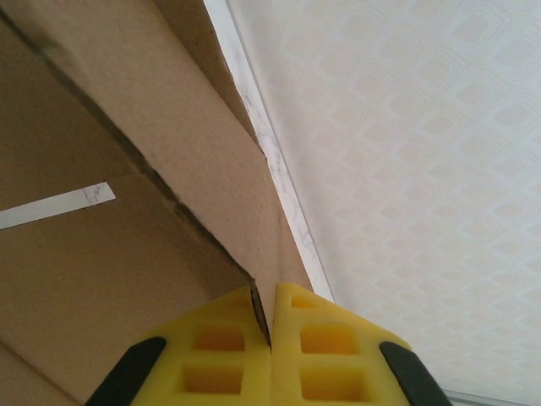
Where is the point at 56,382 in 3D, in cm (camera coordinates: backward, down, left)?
(-18.4, 10.2, 12.0)

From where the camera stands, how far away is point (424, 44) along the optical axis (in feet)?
1.114

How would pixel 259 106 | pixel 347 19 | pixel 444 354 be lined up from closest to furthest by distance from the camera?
pixel 347 19 < pixel 259 106 < pixel 444 354

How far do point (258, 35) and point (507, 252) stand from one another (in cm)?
43.6

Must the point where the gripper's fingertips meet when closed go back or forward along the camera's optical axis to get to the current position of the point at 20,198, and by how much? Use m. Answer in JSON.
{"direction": "forward", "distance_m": 0.056}

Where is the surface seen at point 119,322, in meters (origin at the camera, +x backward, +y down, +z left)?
(-0.167, 0.062, 0.076)

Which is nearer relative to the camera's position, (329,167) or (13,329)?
(13,329)

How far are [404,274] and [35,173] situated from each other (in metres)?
0.534

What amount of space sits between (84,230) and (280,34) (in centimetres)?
33.4

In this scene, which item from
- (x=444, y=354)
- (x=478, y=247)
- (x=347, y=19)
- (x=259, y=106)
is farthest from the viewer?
(x=444, y=354)

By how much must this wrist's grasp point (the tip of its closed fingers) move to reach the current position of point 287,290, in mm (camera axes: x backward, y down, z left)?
(8, -6, -4)

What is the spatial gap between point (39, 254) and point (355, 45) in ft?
1.163

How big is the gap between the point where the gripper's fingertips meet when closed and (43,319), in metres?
0.141

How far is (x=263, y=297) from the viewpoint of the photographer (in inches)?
2.66

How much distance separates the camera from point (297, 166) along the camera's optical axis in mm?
497

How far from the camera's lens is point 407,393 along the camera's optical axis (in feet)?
0.166

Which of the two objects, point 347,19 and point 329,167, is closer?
point 347,19

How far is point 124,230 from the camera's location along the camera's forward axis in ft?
0.502

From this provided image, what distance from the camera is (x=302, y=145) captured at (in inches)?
18.61

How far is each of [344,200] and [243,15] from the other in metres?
0.285

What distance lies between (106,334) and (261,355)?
0.144 meters

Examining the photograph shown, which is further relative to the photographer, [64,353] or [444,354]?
[444,354]

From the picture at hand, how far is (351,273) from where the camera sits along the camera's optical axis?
59.6 centimetres

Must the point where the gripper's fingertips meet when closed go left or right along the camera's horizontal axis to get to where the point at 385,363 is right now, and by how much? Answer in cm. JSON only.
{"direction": "right", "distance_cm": 1.9}

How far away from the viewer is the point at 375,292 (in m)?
0.601

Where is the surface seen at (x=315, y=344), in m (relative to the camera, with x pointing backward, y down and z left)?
(-0.071, 0.031, -0.010)

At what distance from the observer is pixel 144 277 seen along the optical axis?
15.9 centimetres
